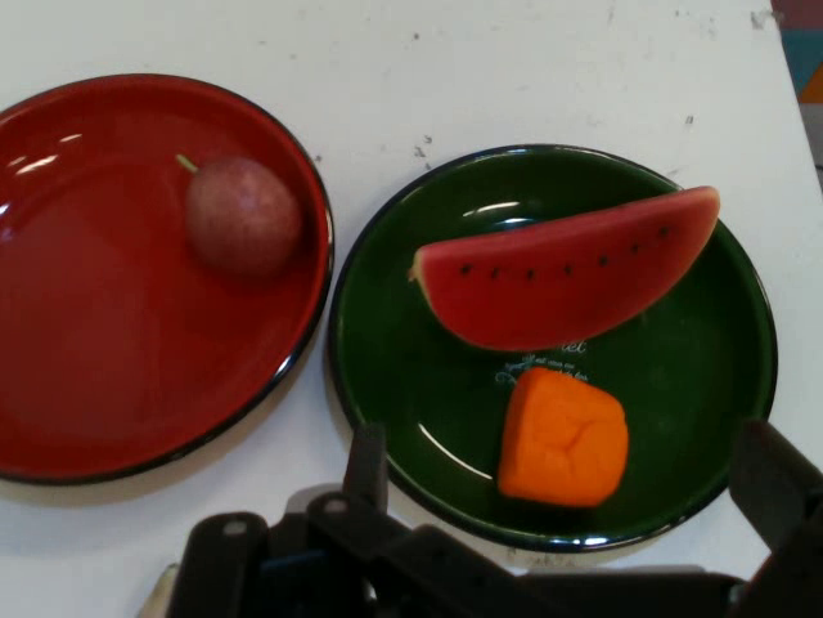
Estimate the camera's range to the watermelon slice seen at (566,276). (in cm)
38.1
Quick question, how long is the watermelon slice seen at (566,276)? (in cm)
14.0
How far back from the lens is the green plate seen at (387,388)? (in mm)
410
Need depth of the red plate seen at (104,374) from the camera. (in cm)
42.4
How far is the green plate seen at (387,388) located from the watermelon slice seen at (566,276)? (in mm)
110
